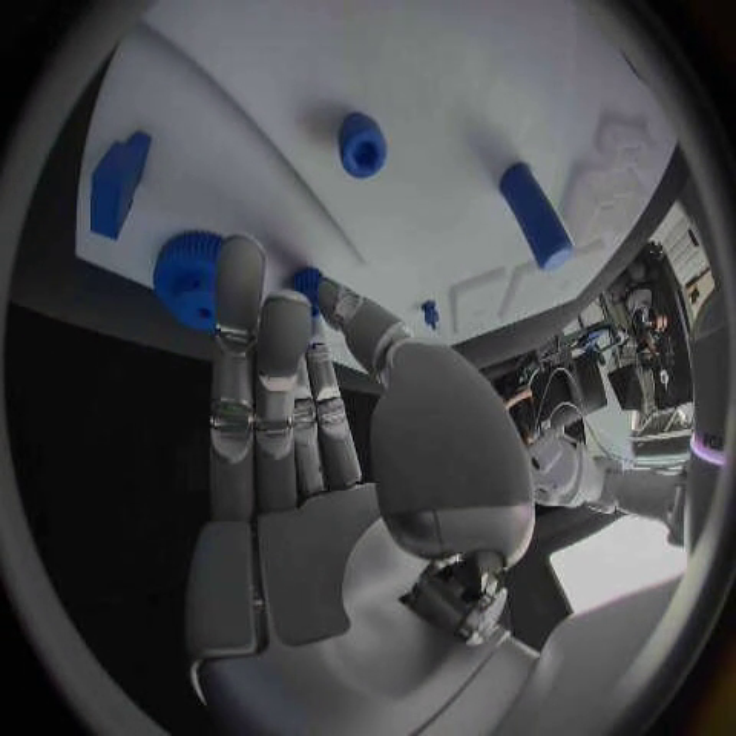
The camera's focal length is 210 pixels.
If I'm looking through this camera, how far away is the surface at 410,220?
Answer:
3.7 inches
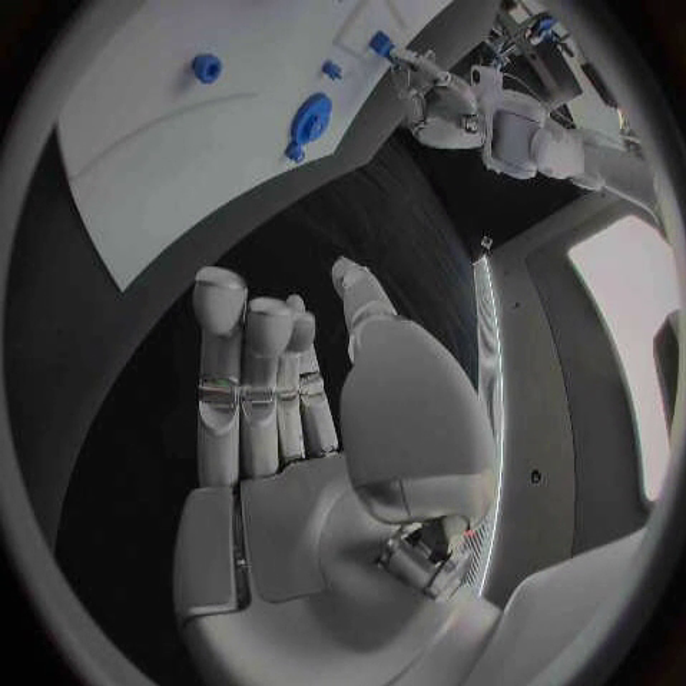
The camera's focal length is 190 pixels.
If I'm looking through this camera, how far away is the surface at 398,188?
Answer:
54.3 inches
